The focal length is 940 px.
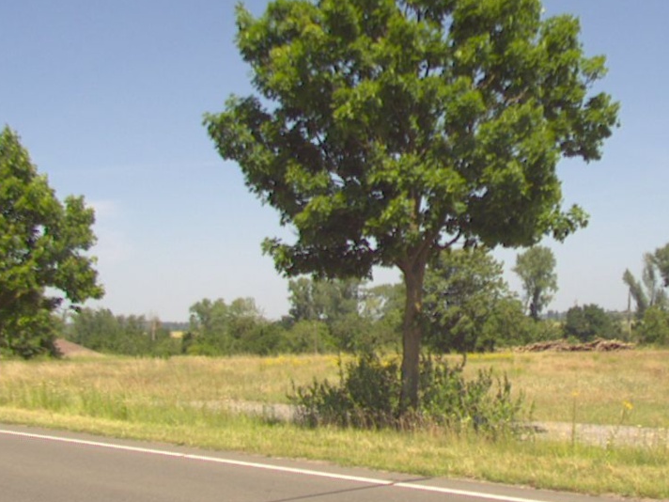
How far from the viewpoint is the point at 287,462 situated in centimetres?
1154

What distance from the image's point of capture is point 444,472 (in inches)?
401

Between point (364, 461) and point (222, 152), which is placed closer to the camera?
point (364, 461)

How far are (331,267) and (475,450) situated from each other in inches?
185

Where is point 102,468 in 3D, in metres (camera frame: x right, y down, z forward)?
(-2.75, 2.53, 11.24)

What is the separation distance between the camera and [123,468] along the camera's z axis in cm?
1125

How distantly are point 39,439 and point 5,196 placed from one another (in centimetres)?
1237

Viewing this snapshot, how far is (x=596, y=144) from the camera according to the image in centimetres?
1643

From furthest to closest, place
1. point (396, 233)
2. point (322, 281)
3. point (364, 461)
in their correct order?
point (322, 281) > point (396, 233) > point (364, 461)

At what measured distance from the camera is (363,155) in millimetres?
15172

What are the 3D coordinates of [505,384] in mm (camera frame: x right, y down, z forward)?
(2805, 2128, 15096)

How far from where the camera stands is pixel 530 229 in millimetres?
14475

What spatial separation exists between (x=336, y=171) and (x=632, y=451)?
7.06 meters

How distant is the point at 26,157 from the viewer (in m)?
26.9

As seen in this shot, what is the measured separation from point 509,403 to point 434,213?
312 centimetres

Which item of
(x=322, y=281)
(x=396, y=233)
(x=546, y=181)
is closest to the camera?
(x=546, y=181)

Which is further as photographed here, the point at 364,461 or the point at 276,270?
the point at 276,270

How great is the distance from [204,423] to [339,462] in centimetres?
579

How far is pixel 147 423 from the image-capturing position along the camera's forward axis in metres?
17.9

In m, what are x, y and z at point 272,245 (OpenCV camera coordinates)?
(-0.96, -0.06, 15.04)

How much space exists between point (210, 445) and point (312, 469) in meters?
3.21

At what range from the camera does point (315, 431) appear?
15.2 meters

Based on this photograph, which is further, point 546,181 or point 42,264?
point 42,264
